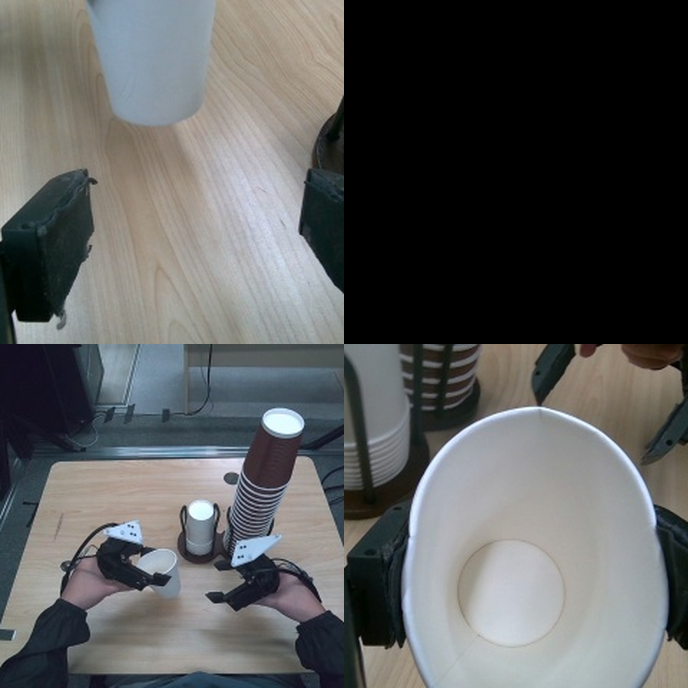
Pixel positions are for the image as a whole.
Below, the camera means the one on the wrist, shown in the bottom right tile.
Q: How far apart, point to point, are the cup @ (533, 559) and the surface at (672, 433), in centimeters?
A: 9.5 cm.
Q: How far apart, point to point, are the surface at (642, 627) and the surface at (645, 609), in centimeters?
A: 0.5 cm.
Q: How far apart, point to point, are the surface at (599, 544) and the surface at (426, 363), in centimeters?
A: 19.7 cm.
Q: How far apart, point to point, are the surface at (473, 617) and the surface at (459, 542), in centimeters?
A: 3.5 cm.
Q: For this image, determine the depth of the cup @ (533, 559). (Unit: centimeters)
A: 14.0 cm.
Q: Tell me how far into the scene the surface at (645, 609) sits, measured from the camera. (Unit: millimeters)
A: 81 mm.
